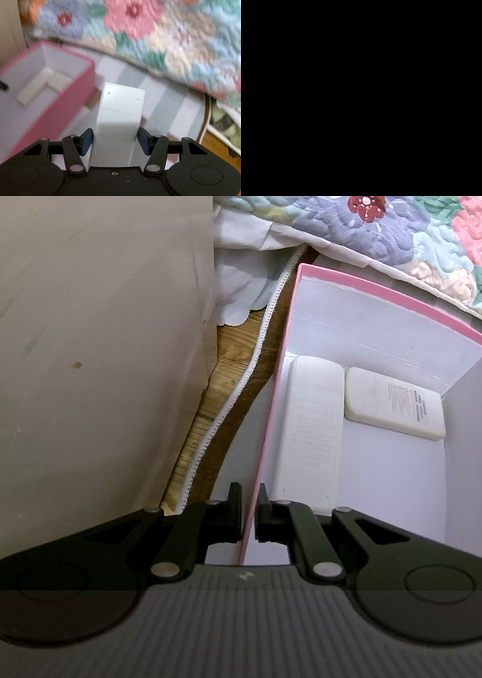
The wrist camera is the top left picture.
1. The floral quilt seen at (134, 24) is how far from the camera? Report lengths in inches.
approximately 10.8 inches
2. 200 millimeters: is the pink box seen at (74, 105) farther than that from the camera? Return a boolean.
true
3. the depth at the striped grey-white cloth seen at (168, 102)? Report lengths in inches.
approximately 13.8 inches
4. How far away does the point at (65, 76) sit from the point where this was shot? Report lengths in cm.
approximately 35.0 centimeters
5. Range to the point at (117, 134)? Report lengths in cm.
approximately 12.4 centimeters
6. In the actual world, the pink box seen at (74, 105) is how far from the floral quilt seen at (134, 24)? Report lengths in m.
approximately 0.241 meters
